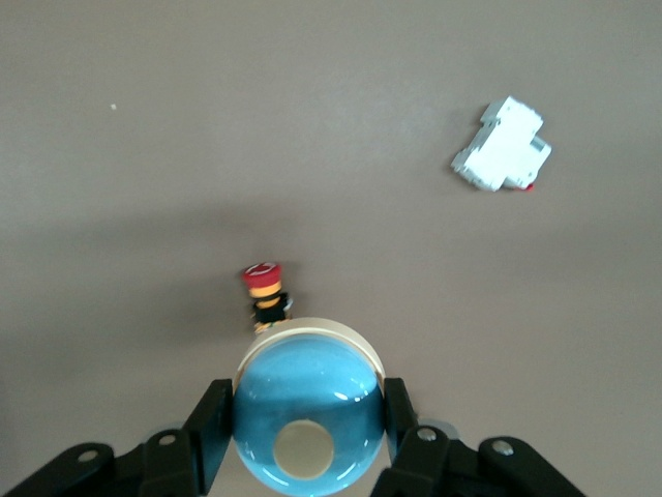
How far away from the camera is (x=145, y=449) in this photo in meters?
0.109

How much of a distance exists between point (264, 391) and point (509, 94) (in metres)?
0.387

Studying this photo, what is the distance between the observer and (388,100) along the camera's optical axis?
1.274ft

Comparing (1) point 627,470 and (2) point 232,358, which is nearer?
(2) point 232,358

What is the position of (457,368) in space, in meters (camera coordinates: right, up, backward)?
(0.142, -0.134, -0.455)

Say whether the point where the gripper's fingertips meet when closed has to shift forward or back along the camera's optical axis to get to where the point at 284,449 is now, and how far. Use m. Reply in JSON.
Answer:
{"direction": "back", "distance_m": 0.033}

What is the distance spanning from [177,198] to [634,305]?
519mm

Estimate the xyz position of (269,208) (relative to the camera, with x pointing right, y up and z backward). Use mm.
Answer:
(-63, 41, -399)

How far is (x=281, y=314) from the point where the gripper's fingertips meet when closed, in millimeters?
237

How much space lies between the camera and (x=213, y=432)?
12.9 cm

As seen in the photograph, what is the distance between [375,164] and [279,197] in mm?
101

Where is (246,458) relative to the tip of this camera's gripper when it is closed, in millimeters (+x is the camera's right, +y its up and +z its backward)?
(-20, -14, 22)

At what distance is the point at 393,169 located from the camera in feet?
1.320

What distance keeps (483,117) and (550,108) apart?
74 mm

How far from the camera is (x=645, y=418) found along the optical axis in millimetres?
493

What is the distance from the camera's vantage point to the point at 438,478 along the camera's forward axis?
0.092 meters

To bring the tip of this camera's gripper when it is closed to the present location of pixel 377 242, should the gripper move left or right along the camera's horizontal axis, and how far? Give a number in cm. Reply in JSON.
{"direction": "right", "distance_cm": 5.6}

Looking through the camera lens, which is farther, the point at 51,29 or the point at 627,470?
the point at 627,470

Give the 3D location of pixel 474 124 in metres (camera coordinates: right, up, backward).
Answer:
(0.142, 0.126, -0.401)

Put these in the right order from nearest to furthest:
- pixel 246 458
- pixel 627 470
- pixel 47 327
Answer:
1. pixel 246 458
2. pixel 47 327
3. pixel 627 470

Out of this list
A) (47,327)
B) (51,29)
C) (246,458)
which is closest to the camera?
(246,458)

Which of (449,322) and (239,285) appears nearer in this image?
(239,285)

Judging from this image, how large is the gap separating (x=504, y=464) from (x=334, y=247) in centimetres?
32.3

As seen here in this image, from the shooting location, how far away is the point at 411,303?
433mm

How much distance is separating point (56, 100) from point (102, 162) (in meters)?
0.065

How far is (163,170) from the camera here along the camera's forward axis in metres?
0.383

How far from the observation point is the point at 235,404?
0.482ft
